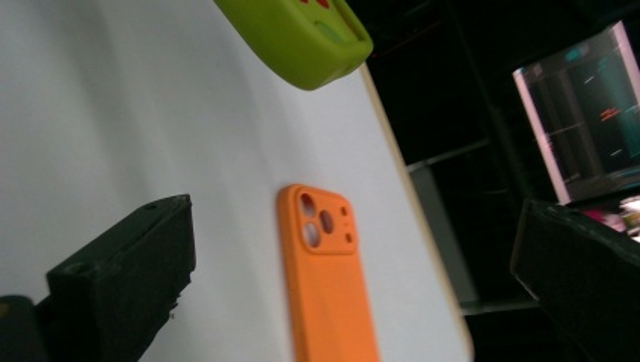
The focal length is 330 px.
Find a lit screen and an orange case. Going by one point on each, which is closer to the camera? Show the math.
Lit screen: at (589, 113), depth ≈ 119.9 cm
Orange case: at (328, 288), depth ≈ 22.3 cm
Compare the depths: 22.3 < 119.9
Closer: orange case
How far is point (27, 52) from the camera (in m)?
0.125
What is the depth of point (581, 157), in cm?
124.9
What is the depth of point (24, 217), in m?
0.109
